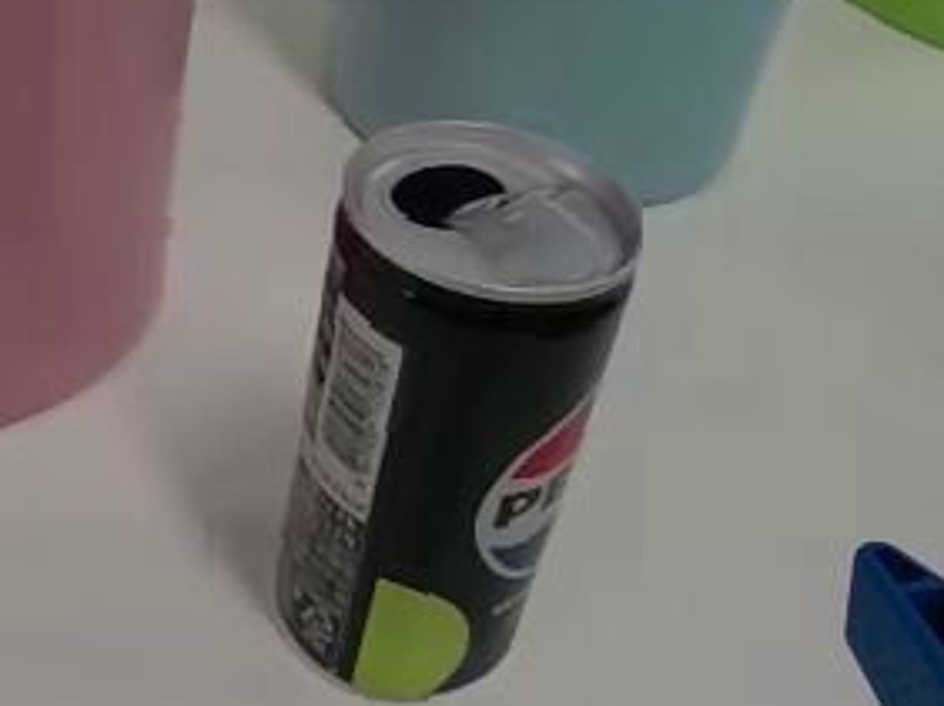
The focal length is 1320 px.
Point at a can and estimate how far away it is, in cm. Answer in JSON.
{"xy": [450, 409], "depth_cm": 21.5}
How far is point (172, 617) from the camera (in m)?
0.27
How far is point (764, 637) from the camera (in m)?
0.28
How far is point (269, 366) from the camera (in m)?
0.34
